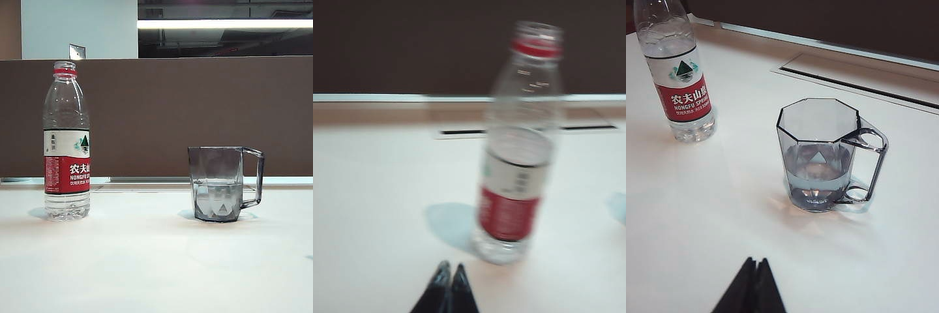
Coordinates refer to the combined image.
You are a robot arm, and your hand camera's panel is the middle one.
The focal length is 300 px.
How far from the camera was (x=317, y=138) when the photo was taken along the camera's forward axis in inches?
18.82

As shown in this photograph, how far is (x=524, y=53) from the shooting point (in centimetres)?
20.2

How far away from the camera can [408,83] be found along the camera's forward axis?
0.597m

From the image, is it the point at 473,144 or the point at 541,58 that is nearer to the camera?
the point at 541,58

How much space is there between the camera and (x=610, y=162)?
500mm

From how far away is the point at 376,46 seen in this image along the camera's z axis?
1.770ft

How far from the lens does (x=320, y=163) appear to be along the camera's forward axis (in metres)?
0.425

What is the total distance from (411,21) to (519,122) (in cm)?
39.4

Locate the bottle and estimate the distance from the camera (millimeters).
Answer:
[518,163], 235 millimeters

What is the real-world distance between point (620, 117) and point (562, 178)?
1.062 ft

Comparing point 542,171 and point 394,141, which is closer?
point 542,171

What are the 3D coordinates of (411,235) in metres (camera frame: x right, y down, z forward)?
(-0.064, 0.088, 0.331)

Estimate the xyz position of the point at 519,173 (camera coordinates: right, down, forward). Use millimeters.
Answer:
(41, 14, 239)

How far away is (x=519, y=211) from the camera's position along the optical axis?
0.862ft

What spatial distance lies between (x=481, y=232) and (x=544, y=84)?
0.160 meters

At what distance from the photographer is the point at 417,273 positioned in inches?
11.51

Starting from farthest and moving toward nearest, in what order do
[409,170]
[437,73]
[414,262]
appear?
[437,73]
[409,170]
[414,262]

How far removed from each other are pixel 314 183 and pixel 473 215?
209 mm
